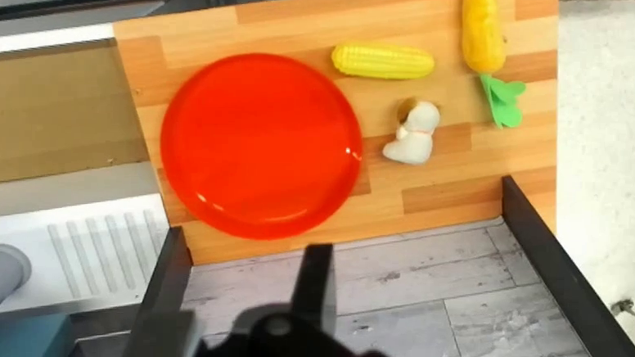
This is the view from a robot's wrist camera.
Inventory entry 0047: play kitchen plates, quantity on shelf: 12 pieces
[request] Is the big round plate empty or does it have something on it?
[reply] It's empty.
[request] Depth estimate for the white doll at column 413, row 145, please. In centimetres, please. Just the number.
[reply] 55.6
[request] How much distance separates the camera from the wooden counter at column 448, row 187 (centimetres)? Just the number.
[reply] 59.9
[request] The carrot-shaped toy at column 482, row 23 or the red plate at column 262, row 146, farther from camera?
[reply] red plate
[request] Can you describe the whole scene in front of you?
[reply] I'm looking down at a wooden-patterned counter holding a red-orange plate, a yellow corn cob, a small white and brown figurine, and a yellow-orange item with green leaves. To the left there is a white ridged surface, like a drainboard, and below the counter is a grey wood-look surface. Dark gripper parts show at the bottom of the view.
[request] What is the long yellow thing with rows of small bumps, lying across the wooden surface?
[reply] It looks like a toy ear of corn.
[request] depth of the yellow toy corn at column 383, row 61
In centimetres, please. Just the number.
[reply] 52.7
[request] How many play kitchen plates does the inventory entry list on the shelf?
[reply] The entry lists 12 pieces on the shelf.
